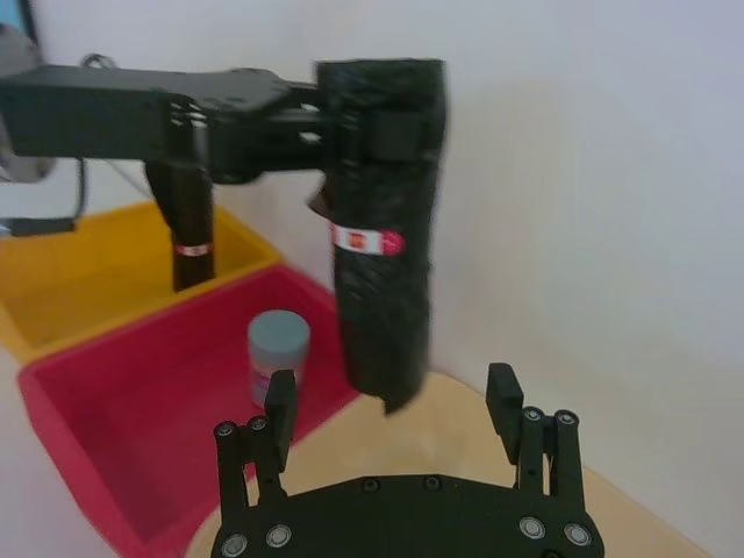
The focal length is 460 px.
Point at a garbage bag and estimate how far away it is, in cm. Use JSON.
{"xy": [384, 105], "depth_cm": 16.6}
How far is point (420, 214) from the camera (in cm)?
19.2
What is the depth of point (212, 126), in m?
0.143
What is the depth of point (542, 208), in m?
0.285
